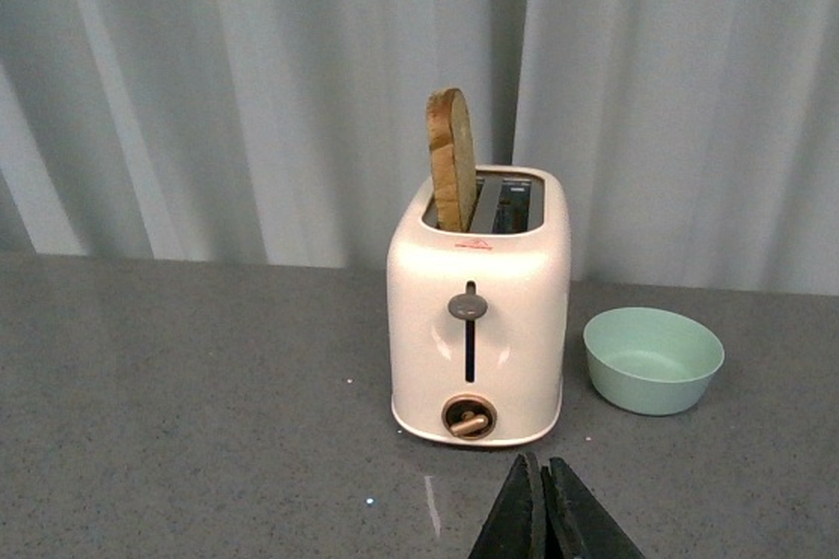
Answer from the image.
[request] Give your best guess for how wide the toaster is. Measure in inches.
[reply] 4.8 inches
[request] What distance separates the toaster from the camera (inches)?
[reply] 14.6 inches
